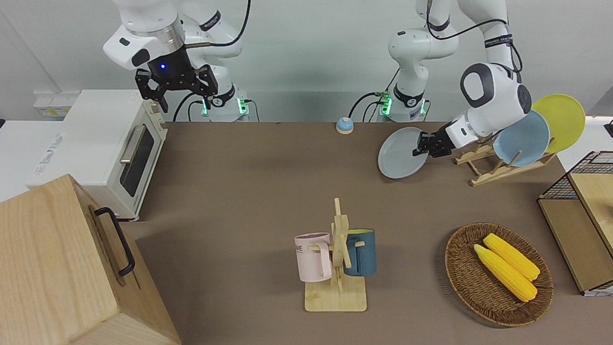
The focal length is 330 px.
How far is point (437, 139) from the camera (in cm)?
96.8
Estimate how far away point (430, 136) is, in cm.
97.6
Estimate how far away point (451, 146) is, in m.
0.947
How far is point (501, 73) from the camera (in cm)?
81.8
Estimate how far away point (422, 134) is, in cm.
98.0
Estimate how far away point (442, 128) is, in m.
0.952
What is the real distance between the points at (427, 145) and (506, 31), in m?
0.357
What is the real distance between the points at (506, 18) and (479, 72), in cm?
17.9
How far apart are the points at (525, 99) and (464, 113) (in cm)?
14.4
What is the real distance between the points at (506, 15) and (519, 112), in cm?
27.3
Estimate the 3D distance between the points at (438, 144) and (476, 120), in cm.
14.4
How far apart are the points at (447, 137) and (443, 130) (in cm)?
2.6
